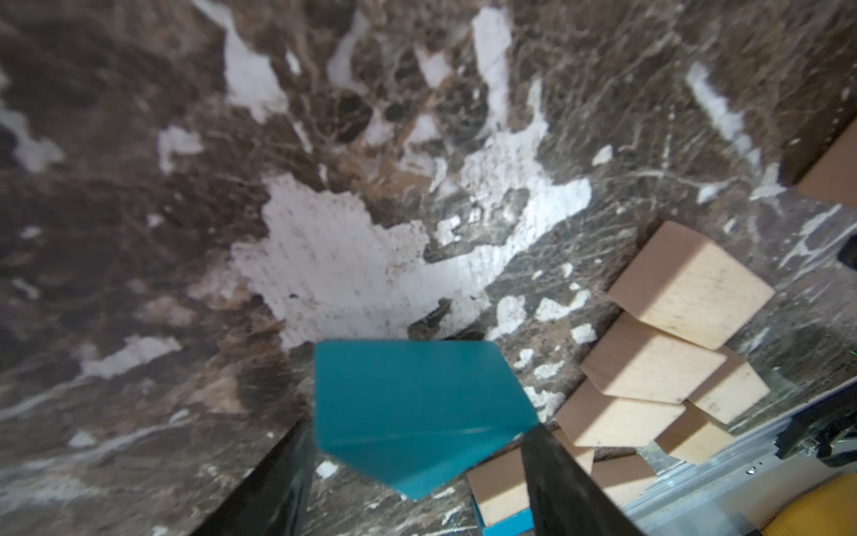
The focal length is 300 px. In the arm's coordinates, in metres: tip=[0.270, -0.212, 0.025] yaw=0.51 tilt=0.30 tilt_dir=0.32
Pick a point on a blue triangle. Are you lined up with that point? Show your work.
Blue triangle: pixel (413, 399)
Spot straight below the gripper: (419, 437)
Error right in the picture: about -0.004 m
Error up in the picture: about 0.029 m
Picture right, in the arm's axes = (cos(yaw), sin(yaw)) = (cos(0.51), sin(0.51)) = (0.873, 0.488)
Picture up, in the arm's axes = (-sin(yaw), cos(yaw)) = (-0.488, 0.873)
Move = error right * picture right + error up * picture up = -0.004 * (0.873, 0.488) + 0.029 * (-0.488, 0.873) = (-0.018, 0.023) m
Goal = tip + move = (0.270, -0.212) + (-0.018, 0.023) = (0.252, -0.189) m
Length of the move = sqrt((-0.018)^2 + 0.023^2) = 0.029 m
Lined up (within 0.02 m)? 0.029 >= 0.02, so no
